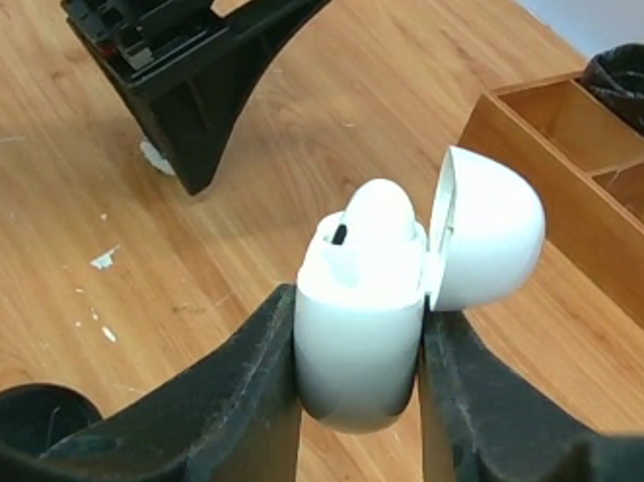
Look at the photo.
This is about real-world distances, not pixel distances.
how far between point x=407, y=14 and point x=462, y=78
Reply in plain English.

It's about 9.3 centimetres.

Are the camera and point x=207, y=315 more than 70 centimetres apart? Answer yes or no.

No.

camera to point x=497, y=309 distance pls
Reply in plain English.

Around 39.8 centimetres.

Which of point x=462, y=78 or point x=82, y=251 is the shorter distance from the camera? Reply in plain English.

That would be point x=82, y=251.

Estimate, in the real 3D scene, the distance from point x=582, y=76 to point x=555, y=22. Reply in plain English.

That's roughly 23.1 centimetres.

